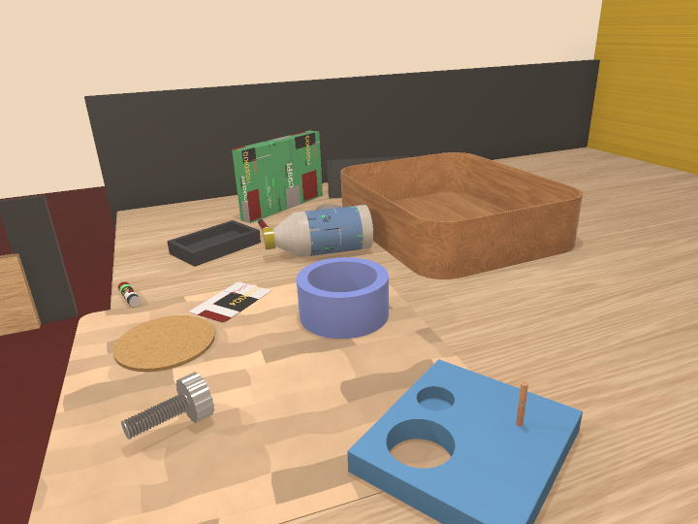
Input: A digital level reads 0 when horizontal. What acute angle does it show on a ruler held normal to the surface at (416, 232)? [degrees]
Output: 0
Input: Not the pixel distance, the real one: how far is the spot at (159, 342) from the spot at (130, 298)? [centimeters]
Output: 10.2
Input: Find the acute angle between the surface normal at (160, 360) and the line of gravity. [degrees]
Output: 0
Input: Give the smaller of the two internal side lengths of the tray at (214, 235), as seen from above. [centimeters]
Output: 5.7
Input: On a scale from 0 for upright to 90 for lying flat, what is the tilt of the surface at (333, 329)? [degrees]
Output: 0
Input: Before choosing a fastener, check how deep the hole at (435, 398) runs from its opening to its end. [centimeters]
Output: 1.2
